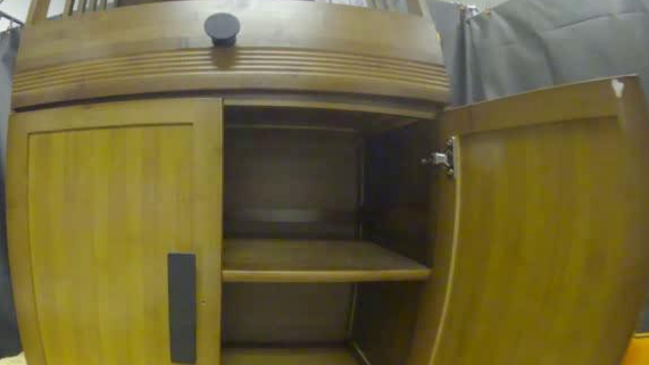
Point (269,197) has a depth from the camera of 82.0 cm.
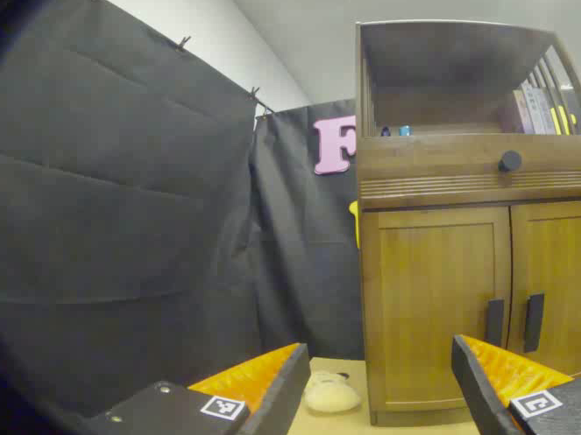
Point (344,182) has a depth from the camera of 146.4 cm.
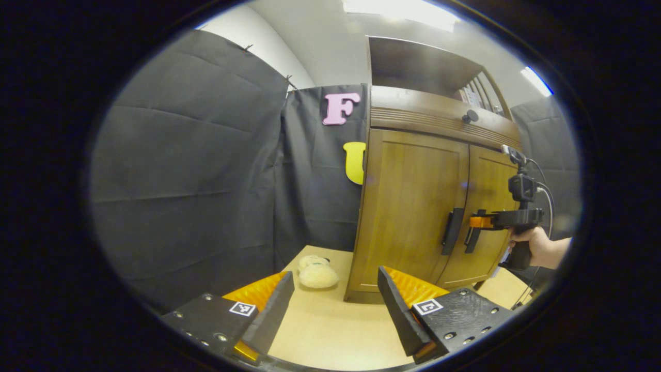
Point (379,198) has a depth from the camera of 43.9 cm.
